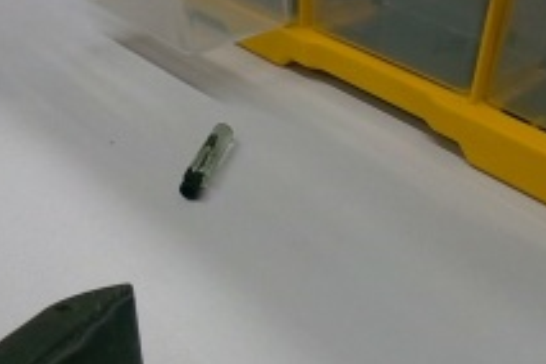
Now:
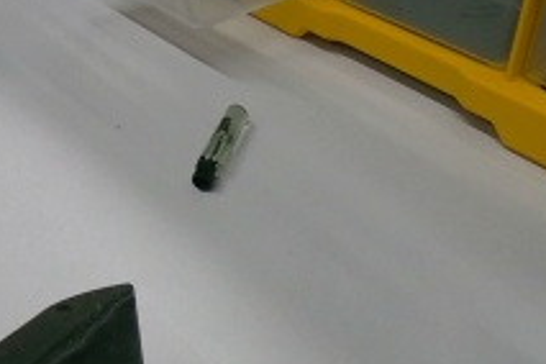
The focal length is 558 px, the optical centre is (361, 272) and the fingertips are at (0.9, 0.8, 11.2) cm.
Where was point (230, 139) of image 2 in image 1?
[216, 153]
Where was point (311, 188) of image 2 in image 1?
[290, 199]
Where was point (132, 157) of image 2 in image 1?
[124, 170]
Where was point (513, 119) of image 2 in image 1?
[477, 139]
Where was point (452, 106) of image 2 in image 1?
[422, 128]
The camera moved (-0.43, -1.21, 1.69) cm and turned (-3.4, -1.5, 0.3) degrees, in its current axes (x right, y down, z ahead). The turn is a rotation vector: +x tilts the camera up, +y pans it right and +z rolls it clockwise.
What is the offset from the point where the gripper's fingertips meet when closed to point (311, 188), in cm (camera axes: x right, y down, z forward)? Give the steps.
Match in image 1: (290, 199)
Lens distortion: small
With the camera's turn undone = (290, 199) rotated by (3.4, 1.5, -0.3) degrees = (304, 166)
Shift in y = 166 - 188 = -22 px
Pixels from centre = 166 - 272 = -106 px
Depth = (focal length * move down - pixels from centre * move ahead) / shift = (558 * (-1.21) - (-106) * 1.69) / (-22) = (-675.18 - (-179.14)) / (-22) = -496.04 / (-22) = 22.5 cm
Right of the camera = (x - centre x) * depth / focal length = (311 - 361) * 22.5 / 558 = -2.0 cm
Down from the camera = (y - centre y) * depth / focal length = (188 - 272) * 22.5 / 558 = -3.4 cm
Offset = (right, down, depth) - fingertips = (-2.0, -3.4, 22.5) - (0.9, 0.8, 11.2) = (-2.9, -4.2, 11.3) cm
Is that point where the fingertips would close? no
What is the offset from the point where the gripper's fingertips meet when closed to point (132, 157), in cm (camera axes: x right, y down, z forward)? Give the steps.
Match in image 1: (124, 170)
Lens distortion: small
With the camera's turn undone = (124, 170) rotated by (3.4, 1.5, -0.3) degrees = (138, 138)
Shift in y = 138 - 157 = -19 px
Pixels from centre = 138 - 272 = -134 px
Depth = (focal length * move down - pixels from centre * move ahead) / shift = (558 * (-1.21) - (-134) * 1.69) / (-19) = (-675.18 - (-226.46)) / (-19) = -448.72 / (-19) = 23.6 cm
Right of the camera = (x - centre x) * depth / focal length = (132 - 361) * 23.6 / 558 = -9.7 cm
Down from the camera = (y - centre y) * depth / focal length = (157 - 272) * 23.6 / 558 = -4.9 cm
Offset = (right, down, depth) - fingertips = (-9.7, -4.9, 23.6) - (0.9, 0.8, 11.2) = (-10.6, -5.7, 12.4) cm
Is that point where the fingertips would close? no
